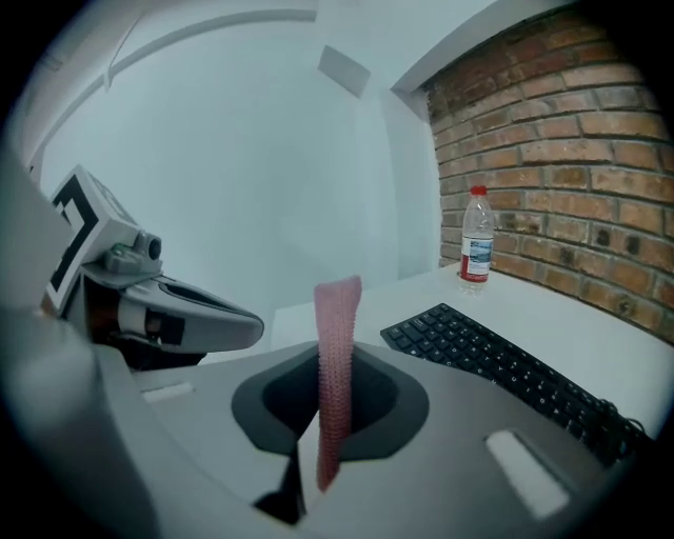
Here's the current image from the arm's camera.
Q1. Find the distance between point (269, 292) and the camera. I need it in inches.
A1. 22.3 inches

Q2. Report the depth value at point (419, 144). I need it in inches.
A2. 18.2 inches

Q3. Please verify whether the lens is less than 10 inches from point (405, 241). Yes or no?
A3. No

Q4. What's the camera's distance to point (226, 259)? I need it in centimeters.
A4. 50.0 centimeters

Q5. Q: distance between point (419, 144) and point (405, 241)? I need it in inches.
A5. 14.5 inches

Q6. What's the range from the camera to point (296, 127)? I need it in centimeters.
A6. 45.6 centimeters

